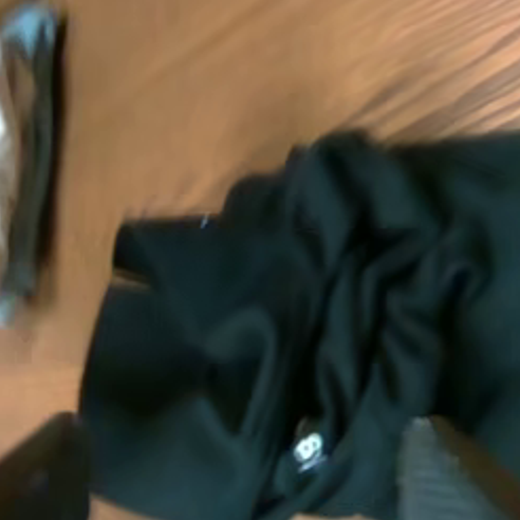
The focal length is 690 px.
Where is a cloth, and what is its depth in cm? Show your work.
Location: (351, 307)
Endpoints: (329, 138), (347, 514)
Span in the image = sqrt((347 - 329)^2 + (514 - 138)^2) = 376 px
Real span: about 15.3 cm
Depth = focal length * real span / span in the image = 690 * 15.3 / 376 = 28.1 cm
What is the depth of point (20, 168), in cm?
62.6
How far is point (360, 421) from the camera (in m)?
0.26
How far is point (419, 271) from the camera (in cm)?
27.9
